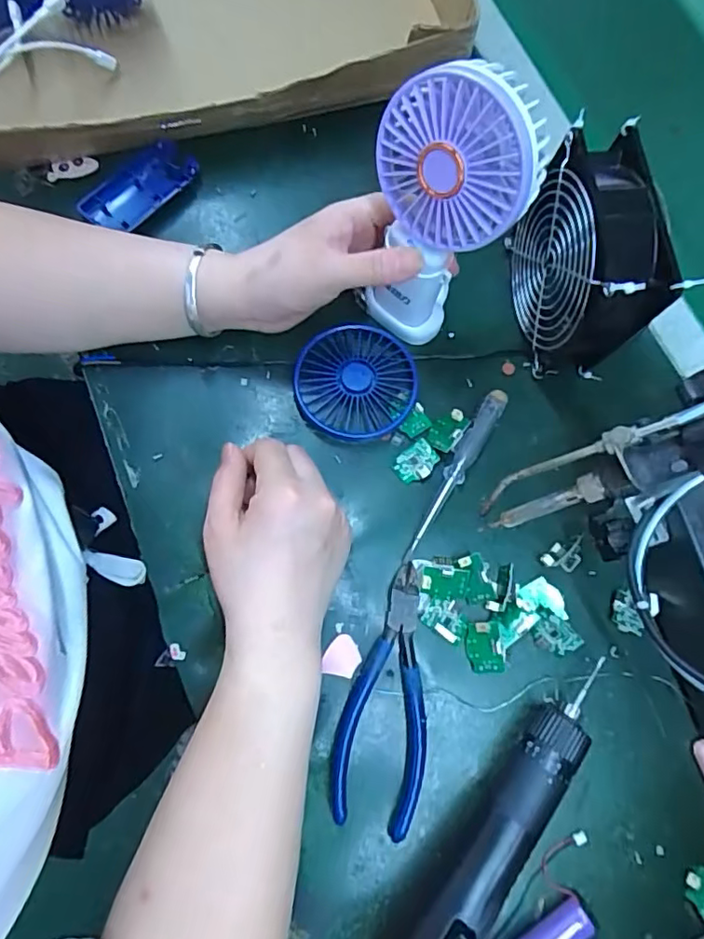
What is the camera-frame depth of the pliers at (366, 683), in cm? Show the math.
Edges: (395, 577), (345, 822)
Actual span parallel to the image plane ≈ 15.6 cm
Span in the image = √((395 − 345)² + (822 − 577)²) = 250 px
Focal length ≈ 570 px
Depth = focal length × actual span / span in the image = 570 × 15.6 / 250 = 35.6 cm
